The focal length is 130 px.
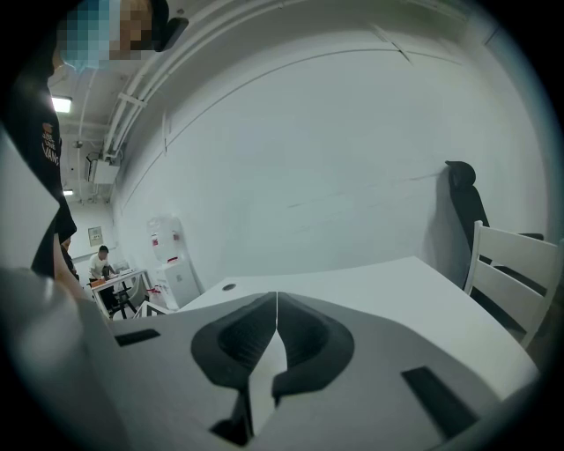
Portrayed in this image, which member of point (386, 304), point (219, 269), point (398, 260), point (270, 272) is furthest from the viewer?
point (219, 269)

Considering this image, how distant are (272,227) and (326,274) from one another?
17.60 inches

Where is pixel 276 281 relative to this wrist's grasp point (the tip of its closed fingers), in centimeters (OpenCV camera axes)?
(-1.2, 18.7, 44.1)

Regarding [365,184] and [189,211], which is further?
[189,211]

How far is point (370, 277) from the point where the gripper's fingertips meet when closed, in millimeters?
423

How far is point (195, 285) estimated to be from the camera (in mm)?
1151

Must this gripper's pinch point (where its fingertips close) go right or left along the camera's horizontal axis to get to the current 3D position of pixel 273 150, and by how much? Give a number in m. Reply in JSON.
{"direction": "left", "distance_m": 0.036}

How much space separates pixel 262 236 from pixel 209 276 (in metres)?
0.696

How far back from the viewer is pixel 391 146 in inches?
21.78

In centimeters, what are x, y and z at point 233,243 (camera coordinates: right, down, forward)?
(-35.0, 13.1, 94.7)

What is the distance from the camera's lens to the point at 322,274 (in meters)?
0.502

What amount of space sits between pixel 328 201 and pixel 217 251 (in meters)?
0.904

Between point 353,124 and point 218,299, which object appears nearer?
point 218,299

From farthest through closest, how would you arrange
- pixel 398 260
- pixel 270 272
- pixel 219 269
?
pixel 219 269 → pixel 270 272 → pixel 398 260

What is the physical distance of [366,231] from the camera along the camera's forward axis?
66.6cm

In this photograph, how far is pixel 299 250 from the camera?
31.43 inches

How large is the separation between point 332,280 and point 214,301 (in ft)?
1.521

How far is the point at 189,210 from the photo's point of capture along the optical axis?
3.496 feet

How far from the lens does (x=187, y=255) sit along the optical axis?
115.6 cm

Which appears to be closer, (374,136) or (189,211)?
(374,136)

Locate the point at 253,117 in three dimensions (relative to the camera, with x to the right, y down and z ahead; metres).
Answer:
(-0.191, -0.760, 0.774)

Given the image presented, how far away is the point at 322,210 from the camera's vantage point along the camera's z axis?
2.390ft

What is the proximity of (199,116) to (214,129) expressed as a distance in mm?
322

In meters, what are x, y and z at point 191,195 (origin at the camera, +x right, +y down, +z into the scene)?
(-0.785, -0.264, 1.036)

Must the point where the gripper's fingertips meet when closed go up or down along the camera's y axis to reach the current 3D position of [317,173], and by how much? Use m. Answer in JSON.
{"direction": "up", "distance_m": 0.351}

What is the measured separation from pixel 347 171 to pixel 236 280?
2.715 feet

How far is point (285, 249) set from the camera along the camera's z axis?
0.824 metres
